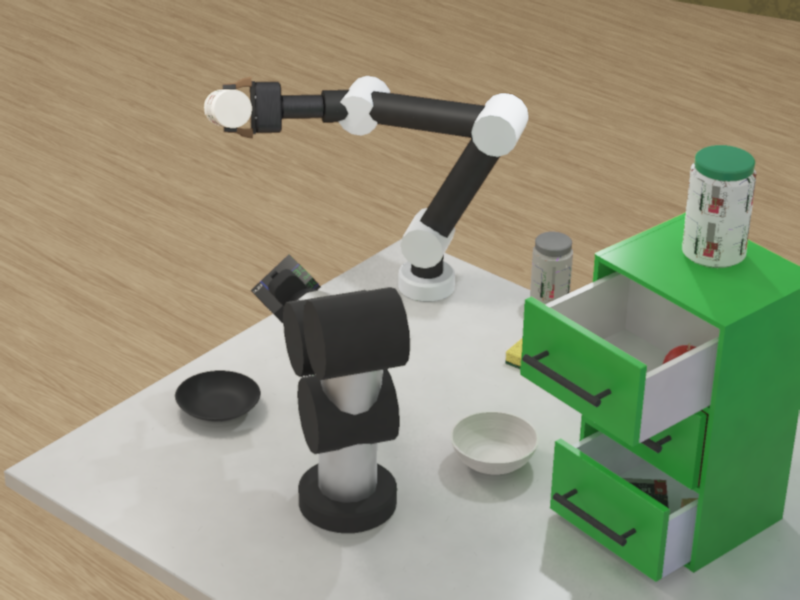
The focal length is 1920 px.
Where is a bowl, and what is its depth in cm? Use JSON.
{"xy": [217, 395], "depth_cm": 296.6}
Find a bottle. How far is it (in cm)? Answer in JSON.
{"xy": [227, 108], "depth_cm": 307.3}
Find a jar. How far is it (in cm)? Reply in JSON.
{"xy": [719, 206], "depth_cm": 248.7}
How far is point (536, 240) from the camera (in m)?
3.120
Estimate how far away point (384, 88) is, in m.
3.242
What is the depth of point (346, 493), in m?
2.688
